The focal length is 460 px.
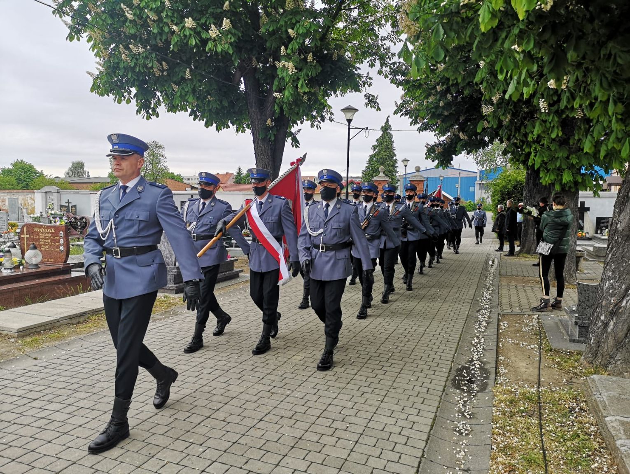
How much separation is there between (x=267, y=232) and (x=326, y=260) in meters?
0.85

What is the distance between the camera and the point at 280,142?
13164 millimetres

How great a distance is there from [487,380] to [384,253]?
13.7ft

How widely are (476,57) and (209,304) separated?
403cm

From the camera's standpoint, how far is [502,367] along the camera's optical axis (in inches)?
207

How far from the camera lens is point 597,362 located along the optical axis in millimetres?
4816

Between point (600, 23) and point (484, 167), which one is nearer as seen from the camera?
point (600, 23)

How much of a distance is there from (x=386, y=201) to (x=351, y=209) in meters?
4.17

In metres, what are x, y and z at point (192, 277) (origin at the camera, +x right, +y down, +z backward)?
(-0.99, 0.33, -3.73)

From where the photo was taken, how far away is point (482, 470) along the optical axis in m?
3.21

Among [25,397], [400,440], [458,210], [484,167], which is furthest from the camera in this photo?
[484,167]

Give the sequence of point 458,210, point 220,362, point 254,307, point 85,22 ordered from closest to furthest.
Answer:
point 220,362
point 254,307
point 85,22
point 458,210

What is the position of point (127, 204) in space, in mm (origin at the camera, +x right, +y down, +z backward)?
(-1490, -261, -3668)

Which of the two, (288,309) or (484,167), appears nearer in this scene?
(288,309)

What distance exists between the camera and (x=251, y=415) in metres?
3.91

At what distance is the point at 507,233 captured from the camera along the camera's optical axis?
1748cm

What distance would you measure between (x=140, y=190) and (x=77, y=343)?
126 inches

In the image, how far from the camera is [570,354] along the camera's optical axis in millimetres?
5406

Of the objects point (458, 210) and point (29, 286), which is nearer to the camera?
point (29, 286)

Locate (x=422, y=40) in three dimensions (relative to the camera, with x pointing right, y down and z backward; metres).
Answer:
(1.00, -1.83, -4.30)

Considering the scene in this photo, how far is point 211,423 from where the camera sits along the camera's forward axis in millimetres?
3764

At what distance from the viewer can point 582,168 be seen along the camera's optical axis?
10.3 meters

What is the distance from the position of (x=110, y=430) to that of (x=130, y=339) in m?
0.66
